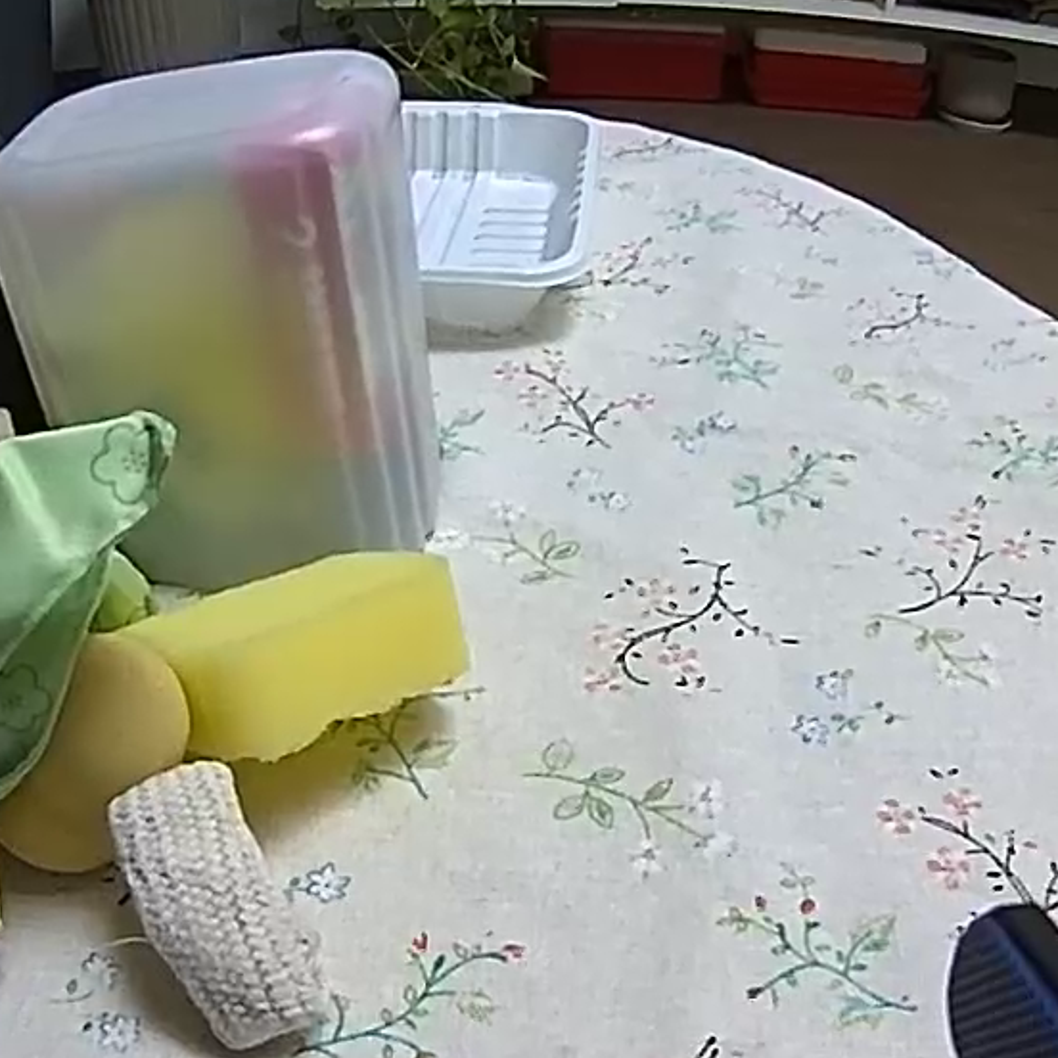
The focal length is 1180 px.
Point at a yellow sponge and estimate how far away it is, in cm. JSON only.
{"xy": [336, 639], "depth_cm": 24.0}
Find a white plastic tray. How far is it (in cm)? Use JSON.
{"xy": [506, 181], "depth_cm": 54.7}
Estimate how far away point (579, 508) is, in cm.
34.1
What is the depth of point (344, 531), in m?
0.307
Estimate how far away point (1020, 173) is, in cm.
183.2
